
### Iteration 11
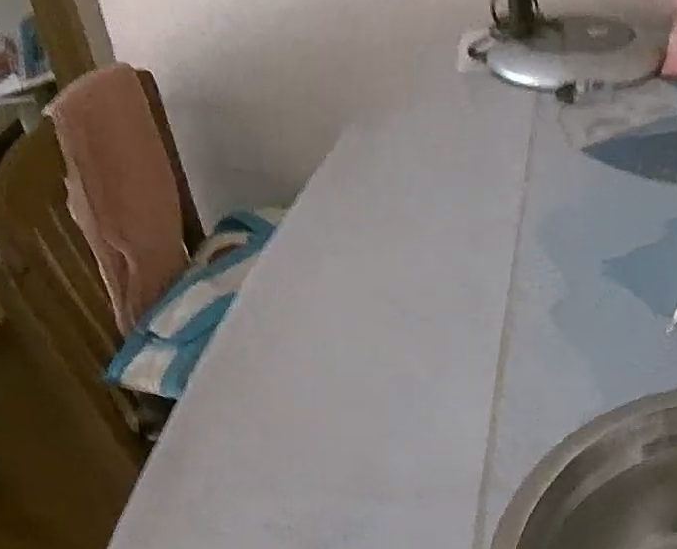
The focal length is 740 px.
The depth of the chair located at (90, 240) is 0.943 metres.
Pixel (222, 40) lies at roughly 1.043 metres from the camera.
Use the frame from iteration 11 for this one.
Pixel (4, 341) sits 2.015 metres from the camera.

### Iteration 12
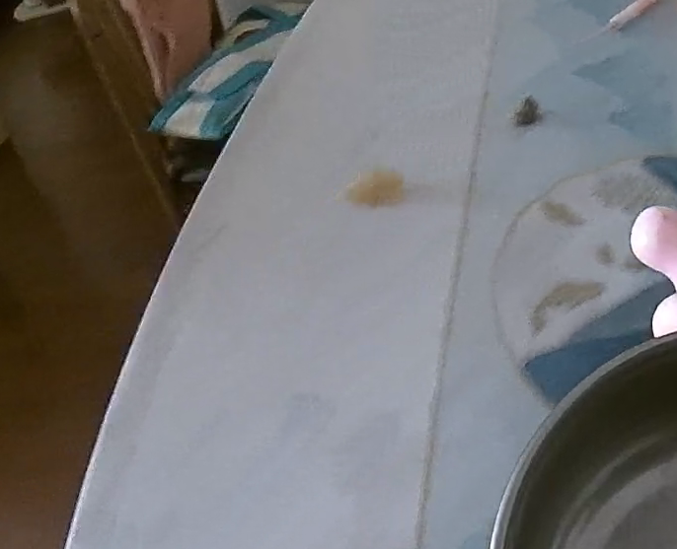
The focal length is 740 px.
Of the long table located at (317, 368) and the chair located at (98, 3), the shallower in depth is the long table.
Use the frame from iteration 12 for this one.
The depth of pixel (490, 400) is 0.366 metres.
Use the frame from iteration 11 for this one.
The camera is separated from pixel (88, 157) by 0.941 metres.
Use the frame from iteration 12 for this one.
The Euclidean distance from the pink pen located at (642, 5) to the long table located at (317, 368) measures 0.455 metres.
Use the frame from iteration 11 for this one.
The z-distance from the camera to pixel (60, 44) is 2.453 metres.
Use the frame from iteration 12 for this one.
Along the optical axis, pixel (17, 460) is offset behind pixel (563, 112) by 0.841 metres.
